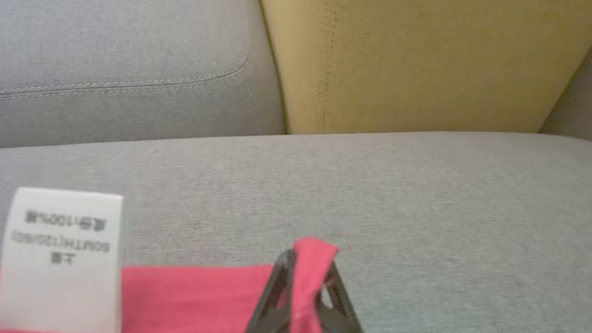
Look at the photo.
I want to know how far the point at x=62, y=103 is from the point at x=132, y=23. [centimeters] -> 12.2
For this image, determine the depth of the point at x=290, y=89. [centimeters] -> 45.7
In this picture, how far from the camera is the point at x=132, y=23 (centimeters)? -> 45.0
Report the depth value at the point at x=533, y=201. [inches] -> 9.5
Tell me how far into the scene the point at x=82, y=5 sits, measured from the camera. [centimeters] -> 46.6
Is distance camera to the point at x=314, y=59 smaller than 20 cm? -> No
